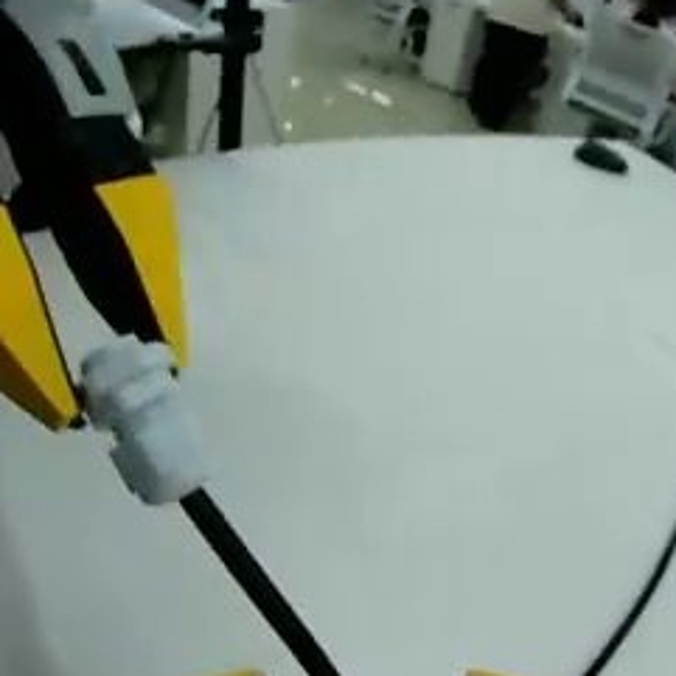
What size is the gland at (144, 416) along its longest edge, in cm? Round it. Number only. 3
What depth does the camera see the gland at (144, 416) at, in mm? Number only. 113
